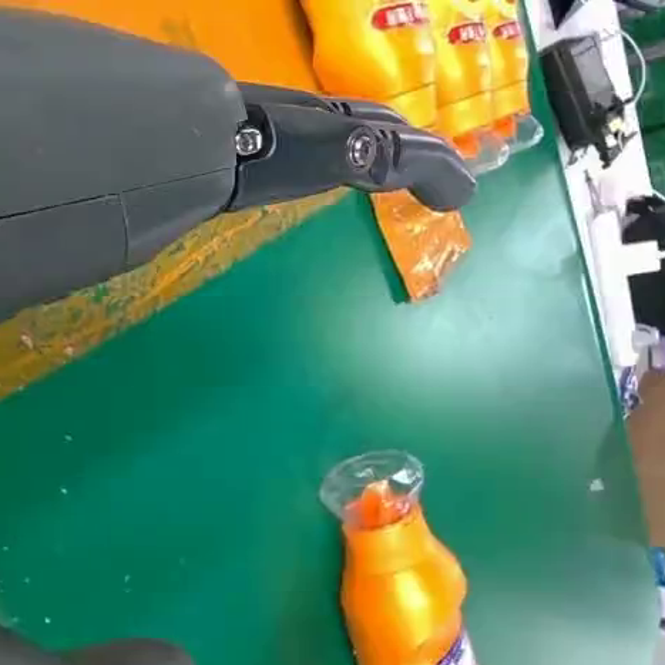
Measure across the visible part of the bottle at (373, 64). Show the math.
Actual size ≈ 7.5 cm
Edges: (313, 64), (435, 64)
Size in the image = 435 - 313 = 122 px
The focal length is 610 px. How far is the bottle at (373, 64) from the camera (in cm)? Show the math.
Depth = focal length * actual size / size in the image = 610 * 7.5 / 122 = 37.5 cm
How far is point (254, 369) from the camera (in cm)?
32.7
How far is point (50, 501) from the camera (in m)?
0.239
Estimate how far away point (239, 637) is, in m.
0.303
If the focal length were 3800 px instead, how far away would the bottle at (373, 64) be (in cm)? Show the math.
Depth = focal length * actual size / size in the image = 3800 * 7.5 / 122 = 233.6 cm
